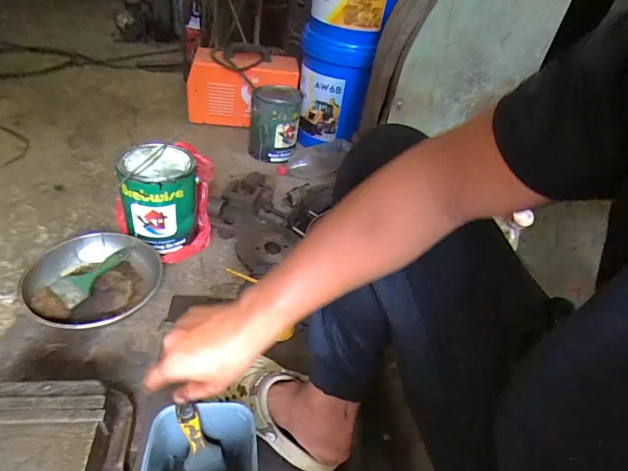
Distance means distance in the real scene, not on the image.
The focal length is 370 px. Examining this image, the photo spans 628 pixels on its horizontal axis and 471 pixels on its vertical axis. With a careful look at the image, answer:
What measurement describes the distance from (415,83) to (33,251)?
95.8 cm

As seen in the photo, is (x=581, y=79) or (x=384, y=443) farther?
(x=384, y=443)

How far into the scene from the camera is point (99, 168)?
1.21m

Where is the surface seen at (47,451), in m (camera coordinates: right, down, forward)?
(-0.317, 0.257, 0.426)

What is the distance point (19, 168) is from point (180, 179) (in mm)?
751

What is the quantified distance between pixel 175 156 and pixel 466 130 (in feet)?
2.36

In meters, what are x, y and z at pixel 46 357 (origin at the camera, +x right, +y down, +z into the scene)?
(-0.487, 0.222, 0.650)

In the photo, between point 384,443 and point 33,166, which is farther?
point 33,166

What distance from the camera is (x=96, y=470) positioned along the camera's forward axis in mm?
497

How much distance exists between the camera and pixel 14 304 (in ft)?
2.36

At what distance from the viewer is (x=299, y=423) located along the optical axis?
52.3 centimetres

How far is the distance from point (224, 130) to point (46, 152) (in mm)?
645

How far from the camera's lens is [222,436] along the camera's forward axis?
49.6cm

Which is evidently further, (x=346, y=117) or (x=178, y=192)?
(x=346, y=117)

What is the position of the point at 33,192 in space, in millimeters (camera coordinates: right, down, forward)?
(-829, -125, 1055)

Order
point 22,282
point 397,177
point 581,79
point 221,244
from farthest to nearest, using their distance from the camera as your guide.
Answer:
point 221,244 → point 22,282 → point 397,177 → point 581,79

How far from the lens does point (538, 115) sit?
249mm

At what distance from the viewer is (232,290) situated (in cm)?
84.3

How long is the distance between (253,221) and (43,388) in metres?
0.59

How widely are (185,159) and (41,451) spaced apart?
613 millimetres

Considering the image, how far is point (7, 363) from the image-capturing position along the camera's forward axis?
0.63 m

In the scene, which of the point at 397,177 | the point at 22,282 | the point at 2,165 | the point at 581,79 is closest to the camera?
the point at 581,79

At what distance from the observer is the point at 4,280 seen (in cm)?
76.4
